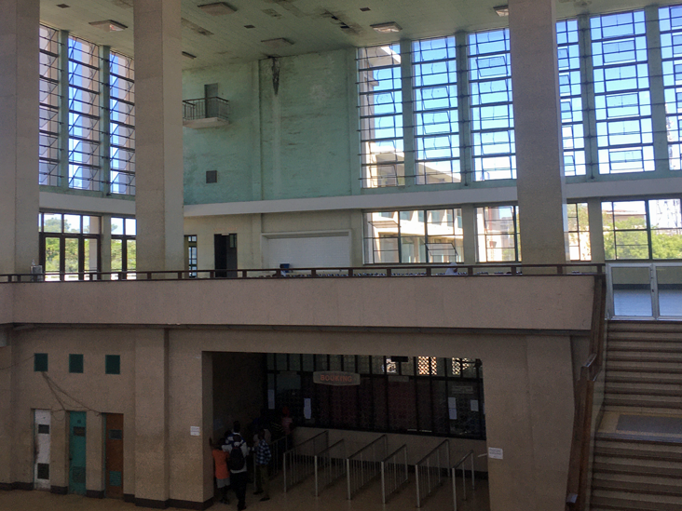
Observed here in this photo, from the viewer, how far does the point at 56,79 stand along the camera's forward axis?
2133 cm

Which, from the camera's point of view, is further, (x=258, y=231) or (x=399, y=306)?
(x=258, y=231)

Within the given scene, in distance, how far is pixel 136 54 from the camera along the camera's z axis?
47.8 feet

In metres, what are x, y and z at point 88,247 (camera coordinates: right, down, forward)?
(-9.87, -0.33, 22.70)

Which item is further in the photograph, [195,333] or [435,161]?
[435,161]

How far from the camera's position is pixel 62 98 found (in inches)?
847

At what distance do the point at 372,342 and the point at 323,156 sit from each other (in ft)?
42.0

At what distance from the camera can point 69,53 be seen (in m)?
21.7

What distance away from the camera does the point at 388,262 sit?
21.9 meters

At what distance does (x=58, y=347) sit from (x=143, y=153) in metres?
5.05

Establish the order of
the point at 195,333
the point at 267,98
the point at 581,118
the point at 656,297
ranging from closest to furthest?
1. the point at 656,297
2. the point at 195,333
3. the point at 581,118
4. the point at 267,98

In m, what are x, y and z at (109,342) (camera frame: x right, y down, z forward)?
(-5.21, 1.97, 13.05)

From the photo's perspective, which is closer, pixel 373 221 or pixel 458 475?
pixel 458 475

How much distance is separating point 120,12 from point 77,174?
634cm

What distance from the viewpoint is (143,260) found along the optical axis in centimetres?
1415

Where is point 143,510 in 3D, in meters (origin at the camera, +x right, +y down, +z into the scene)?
(-4.20, 5.42, 12.32)

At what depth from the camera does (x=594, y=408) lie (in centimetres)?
690

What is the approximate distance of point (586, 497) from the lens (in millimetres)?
6167

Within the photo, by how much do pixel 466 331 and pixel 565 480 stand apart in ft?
9.47

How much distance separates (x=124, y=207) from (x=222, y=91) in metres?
6.24

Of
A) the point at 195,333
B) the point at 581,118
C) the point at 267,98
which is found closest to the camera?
the point at 195,333

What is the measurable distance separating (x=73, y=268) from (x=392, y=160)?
42.2 ft

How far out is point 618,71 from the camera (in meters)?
19.7
